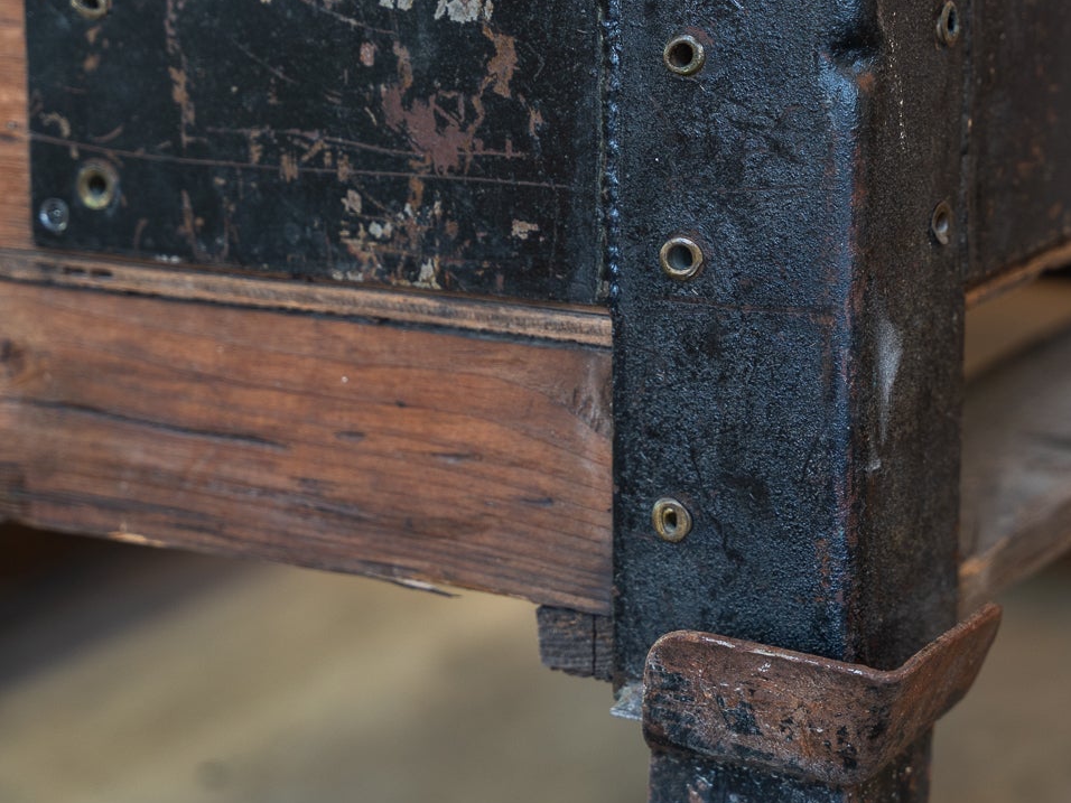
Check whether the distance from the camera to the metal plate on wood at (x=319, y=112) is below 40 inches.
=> yes
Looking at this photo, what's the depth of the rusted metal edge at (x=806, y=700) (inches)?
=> 22.5
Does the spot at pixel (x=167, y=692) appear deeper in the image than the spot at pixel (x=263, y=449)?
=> yes
